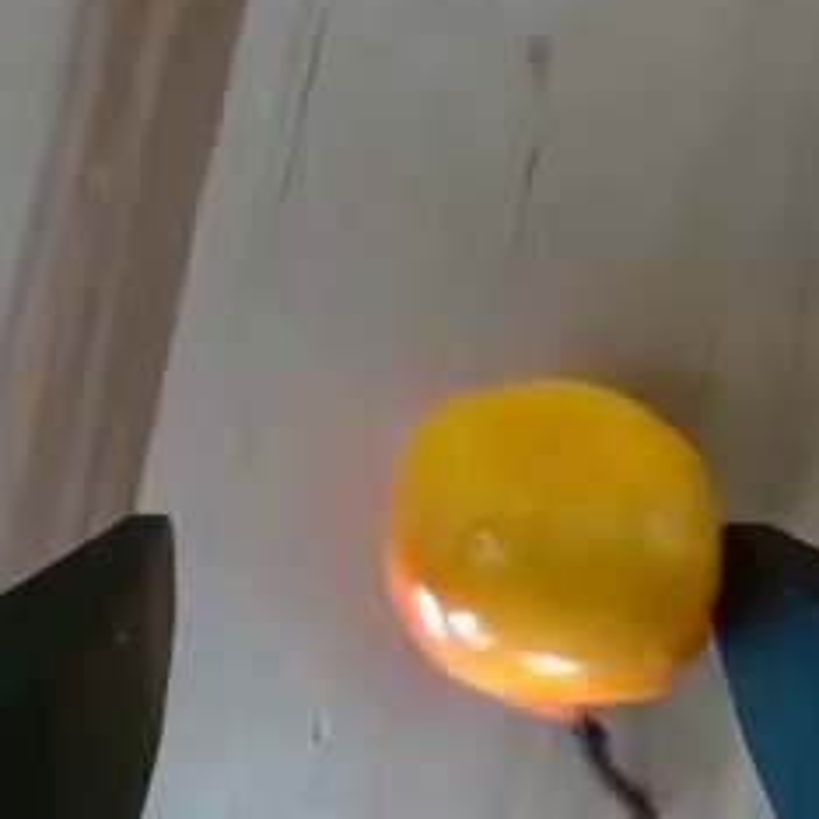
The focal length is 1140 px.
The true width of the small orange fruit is 31mm.
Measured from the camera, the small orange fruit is 99mm away.
